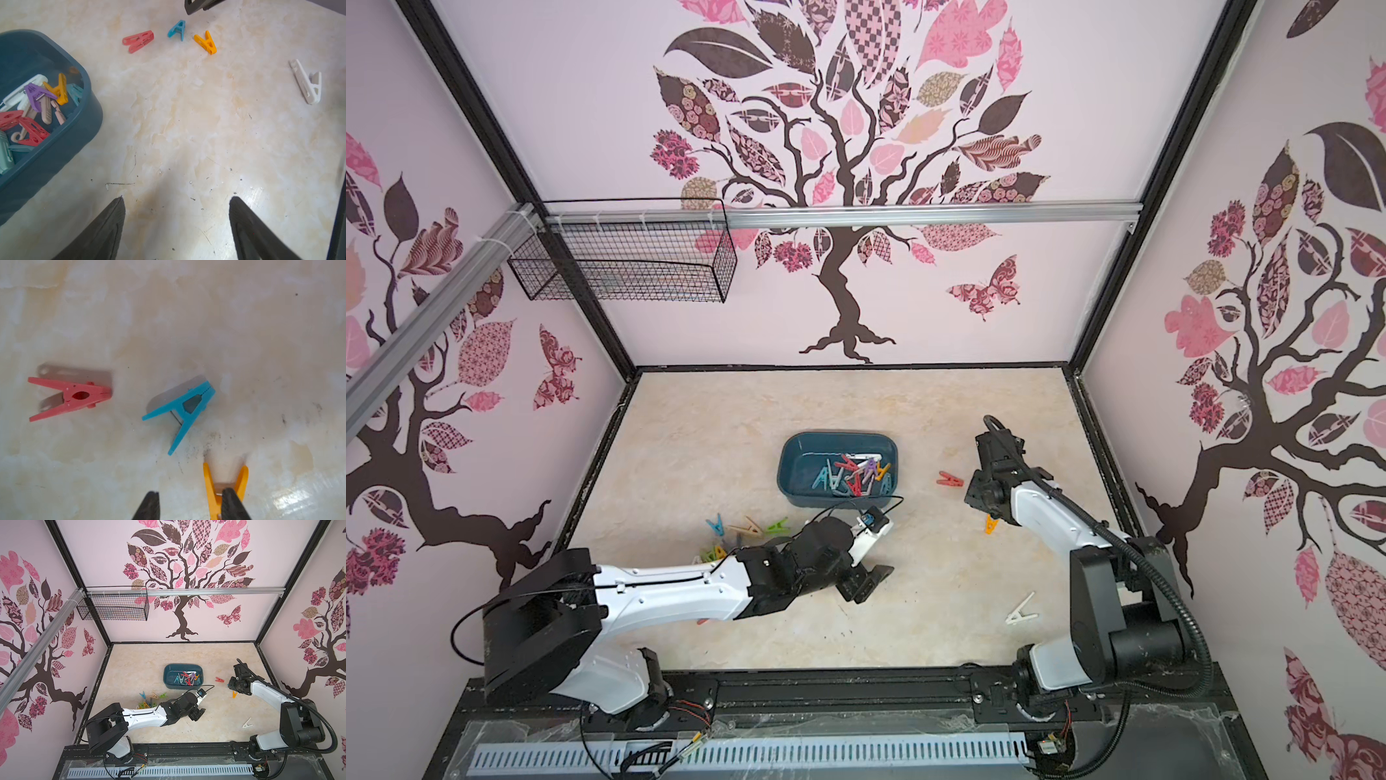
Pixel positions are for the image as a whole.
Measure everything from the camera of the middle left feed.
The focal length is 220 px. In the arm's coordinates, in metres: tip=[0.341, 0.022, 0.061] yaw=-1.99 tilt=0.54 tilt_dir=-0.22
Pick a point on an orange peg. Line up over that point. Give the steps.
Orange peg: pixel (210, 495)
Where the gripper would land: (202, 467)
Offset right in the image ≈ 0.006 m
Offset up in the image ≈ -0.016 m
Image right, in the arm's axes = (cos(yaw), sin(yaw)) = (cos(-1.99), sin(-1.99)) = (-0.407, -0.913)
Image up, in the arm's axes = (-sin(yaw), cos(yaw)) = (0.913, -0.407)
Move = offset right × image right + offset up × image up = 0.006 × (-0.407, -0.913) + (-0.016) × (0.913, -0.407) = (-0.017, 0.001) m
Goal = tip + move = (0.341, 0.022) + (-0.017, 0.001) = (0.324, 0.023) m
Distance to move = √((-0.017)² + 0.001²) = 0.017 m
Lined up already (within 0.02 m)? 0.017 < 0.02, so yes
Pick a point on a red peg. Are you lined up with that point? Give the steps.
Red peg: pixel (96, 395)
Where the gripper would land: (202, 467)
Offset right in the image ≈ -0.070 m
Offset up in the image ≈ 0.044 m
Image right, in the arm's axes = (cos(yaw), sin(yaw)) = (cos(-1.99), sin(-1.99)) = (-0.407, -0.913)
Image up, in the arm's axes = (-sin(yaw), cos(yaw)) = (0.913, -0.407)
Move = offset right × image right + offset up × image up = -0.070 × (-0.407, -0.913) + 0.044 × (0.913, -0.407) = (0.069, 0.046) m
Goal = tip + move = (0.341, 0.022) + (0.069, 0.046) = (0.410, 0.068) m
Distance to move = √(0.069² + 0.046²) = 0.083 m
Lined up (within 0.02 m)? 0.083 ≥ 0.02, so no
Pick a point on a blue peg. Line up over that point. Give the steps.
Blue peg: pixel (203, 393)
Where the gripper would land: (202, 467)
Offset right in the image ≈ 0.000 m
Offset up in the image ≈ 0.046 m
Image right, in the arm's axes = (cos(yaw), sin(yaw)) = (cos(-1.99), sin(-1.99)) = (-0.407, -0.913)
Image up, in the arm's axes = (-sin(yaw), cos(yaw)) = (0.913, -0.407)
Move = offset right × image right + offset up × image up = 0.000 × (-0.407, -0.913) + 0.046 × (0.913, -0.407) = (0.042, -0.019) m
Goal = tip + move = (0.341, 0.022) + (0.042, -0.019) = (0.383, 0.003) m
Distance to move = √(0.042² + (-0.019)²) = 0.046 m
Lined up already (within 0.02 m)? 0.046 ≥ 0.02, so no
